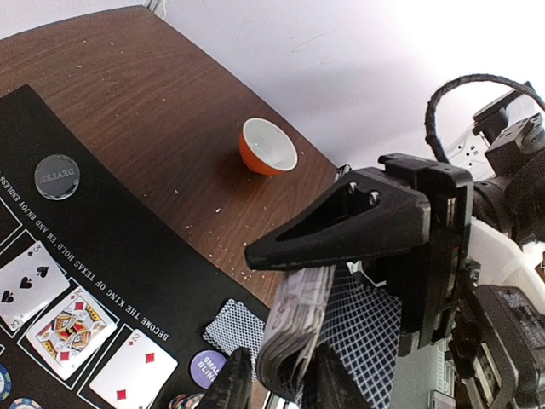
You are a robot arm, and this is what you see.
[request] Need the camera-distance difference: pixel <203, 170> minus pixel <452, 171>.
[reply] 0.333 meters behind.
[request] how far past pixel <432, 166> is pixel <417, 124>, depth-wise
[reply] Pixel <417, 124> is farther by 0.512 meters.
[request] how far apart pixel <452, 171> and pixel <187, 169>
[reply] Around 0.384 meters, point to point.
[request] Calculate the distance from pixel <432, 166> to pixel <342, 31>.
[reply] That's roughly 0.593 meters.
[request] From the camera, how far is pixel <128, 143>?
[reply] The depth is 0.370 meters.
